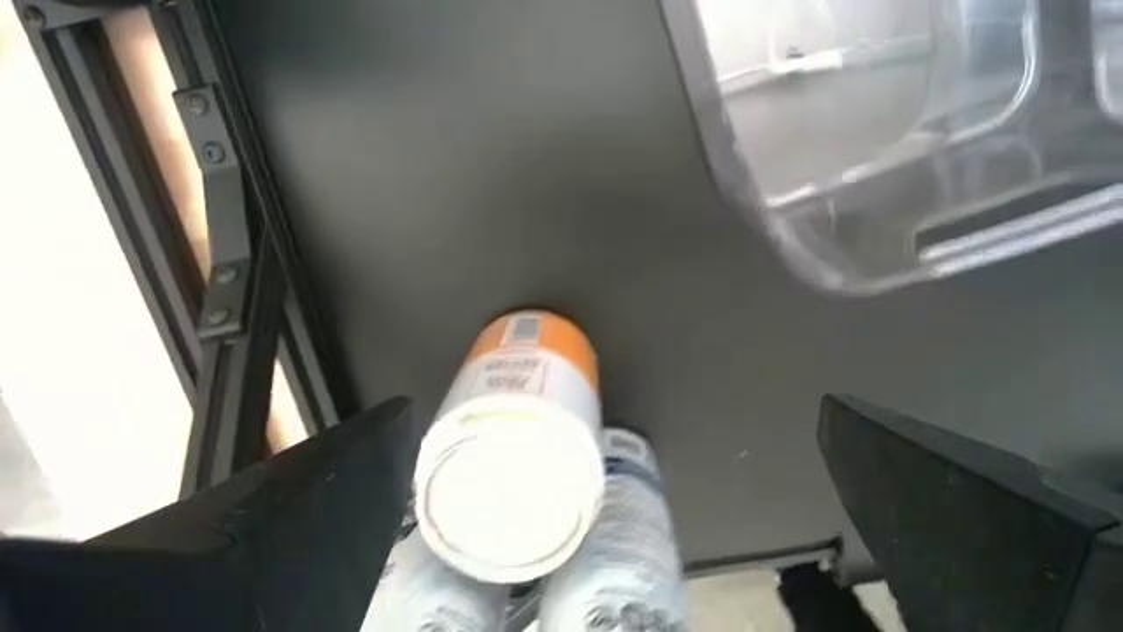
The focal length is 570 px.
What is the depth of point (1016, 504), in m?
0.065
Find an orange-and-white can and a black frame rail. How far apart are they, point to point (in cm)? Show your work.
Orange-and-white can: at (509, 480), depth: about 18.9 cm
Black frame rail: at (239, 322), depth: about 23.3 cm
Gap in the image plane: about 12.7 cm
Depth gap = 23.3 - 18.9 = 4.4 cm
Total distance = sqrt(gap in the image plane^2 + depth gap^2) = sqrt(12.7^2 + 4.4^2) = 13.4 cm
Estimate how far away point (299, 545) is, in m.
0.066
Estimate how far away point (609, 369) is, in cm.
30.5
